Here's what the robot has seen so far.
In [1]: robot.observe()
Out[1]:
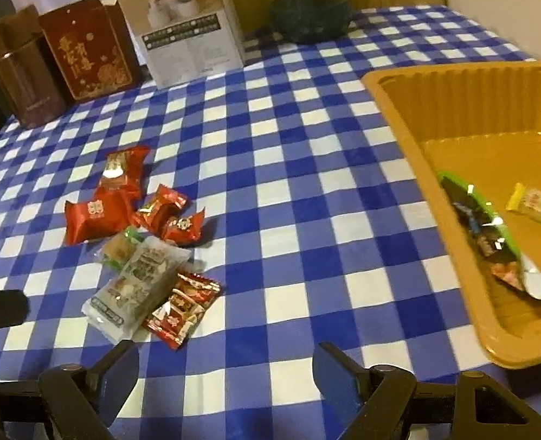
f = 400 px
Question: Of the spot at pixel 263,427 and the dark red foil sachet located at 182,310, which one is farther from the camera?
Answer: The dark red foil sachet located at 182,310.

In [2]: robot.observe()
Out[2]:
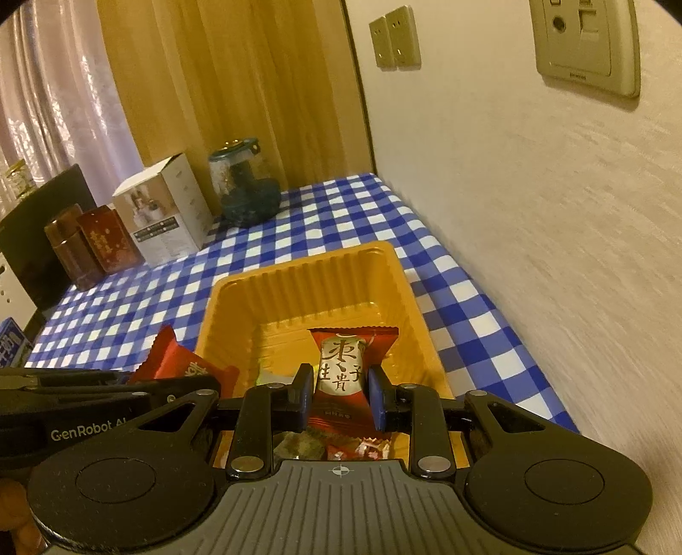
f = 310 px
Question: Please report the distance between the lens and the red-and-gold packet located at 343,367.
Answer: 137 mm.

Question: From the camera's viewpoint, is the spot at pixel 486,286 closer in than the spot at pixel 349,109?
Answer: Yes.

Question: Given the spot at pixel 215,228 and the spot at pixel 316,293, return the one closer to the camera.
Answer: The spot at pixel 316,293.

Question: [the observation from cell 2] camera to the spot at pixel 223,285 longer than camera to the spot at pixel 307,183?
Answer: No.

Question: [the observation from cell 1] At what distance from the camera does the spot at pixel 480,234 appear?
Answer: 242 mm.

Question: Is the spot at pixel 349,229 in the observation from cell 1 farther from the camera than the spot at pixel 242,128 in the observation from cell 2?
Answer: No.

